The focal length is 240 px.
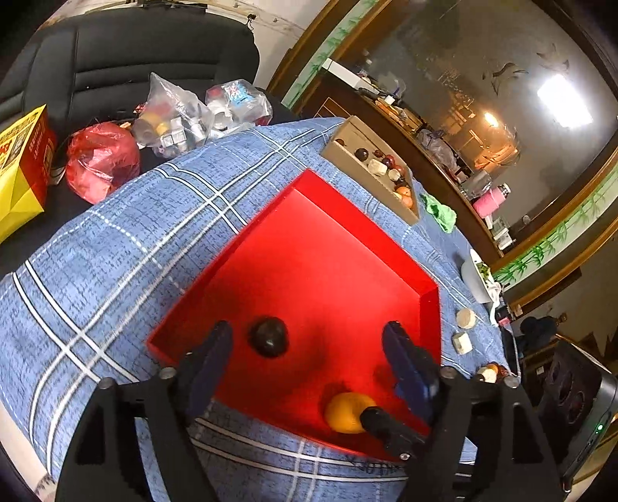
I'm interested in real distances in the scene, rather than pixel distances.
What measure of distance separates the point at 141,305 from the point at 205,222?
0.083 meters

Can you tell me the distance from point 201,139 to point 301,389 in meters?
0.707

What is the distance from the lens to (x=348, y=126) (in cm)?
55.9

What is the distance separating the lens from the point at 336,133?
1.255 ft

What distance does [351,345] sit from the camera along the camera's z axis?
0.199 metres

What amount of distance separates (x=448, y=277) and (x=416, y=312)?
0.185 meters

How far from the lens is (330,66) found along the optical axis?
32.12 inches

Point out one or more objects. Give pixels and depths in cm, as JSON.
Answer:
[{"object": "desk", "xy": [116, 270], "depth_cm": 11.2}, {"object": "red tray", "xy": [371, 228], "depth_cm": 27.7}]

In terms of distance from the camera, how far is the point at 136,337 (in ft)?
0.351

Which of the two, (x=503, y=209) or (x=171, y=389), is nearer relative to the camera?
(x=171, y=389)

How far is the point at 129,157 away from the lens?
1.373 feet

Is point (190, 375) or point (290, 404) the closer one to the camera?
point (190, 375)

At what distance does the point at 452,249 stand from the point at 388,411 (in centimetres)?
52.3

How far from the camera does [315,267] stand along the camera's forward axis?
22.7 centimetres

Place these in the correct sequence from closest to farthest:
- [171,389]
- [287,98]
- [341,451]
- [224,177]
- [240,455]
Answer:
1. [171,389]
2. [240,455]
3. [341,451]
4. [224,177]
5. [287,98]

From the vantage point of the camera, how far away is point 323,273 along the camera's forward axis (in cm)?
22.9

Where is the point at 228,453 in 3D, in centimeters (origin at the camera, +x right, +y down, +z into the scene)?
(-4.7, 11.4, 9.9)

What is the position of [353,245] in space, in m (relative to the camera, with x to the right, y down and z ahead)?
(0.054, -0.017, 0.281)
